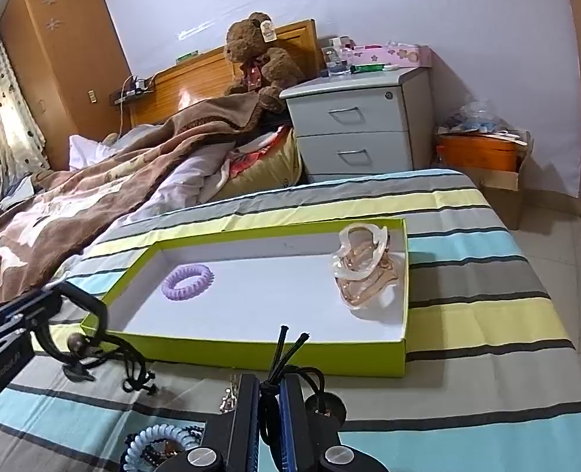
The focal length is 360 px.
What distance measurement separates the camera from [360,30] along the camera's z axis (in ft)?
4.335

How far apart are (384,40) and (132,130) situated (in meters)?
1.552

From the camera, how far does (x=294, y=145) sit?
1.232m

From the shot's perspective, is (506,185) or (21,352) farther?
(506,185)

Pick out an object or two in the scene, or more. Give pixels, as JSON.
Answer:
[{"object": "thin black cord", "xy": [290, 350]}]

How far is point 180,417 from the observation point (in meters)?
0.215

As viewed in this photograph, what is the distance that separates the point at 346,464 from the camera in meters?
0.064

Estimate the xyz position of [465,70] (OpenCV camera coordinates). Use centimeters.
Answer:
(67.6, -66.3, 117.9)

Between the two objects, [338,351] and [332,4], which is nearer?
[338,351]

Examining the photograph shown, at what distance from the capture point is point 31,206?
1654mm

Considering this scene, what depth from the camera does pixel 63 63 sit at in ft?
5.891

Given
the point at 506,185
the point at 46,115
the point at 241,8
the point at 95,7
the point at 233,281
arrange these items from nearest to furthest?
the point at 233,281
the point at 506,185
the point at 241,8
the point at 95,7
the point at 46,115

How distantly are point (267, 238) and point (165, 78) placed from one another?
1.972 m

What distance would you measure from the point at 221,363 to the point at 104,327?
0.089 meters

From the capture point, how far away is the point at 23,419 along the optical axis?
0.232m

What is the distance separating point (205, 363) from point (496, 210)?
1215mm

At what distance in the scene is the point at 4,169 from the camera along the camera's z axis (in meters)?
2.091

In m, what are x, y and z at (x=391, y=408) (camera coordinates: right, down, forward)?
(0.061, 0.099, 0.189)
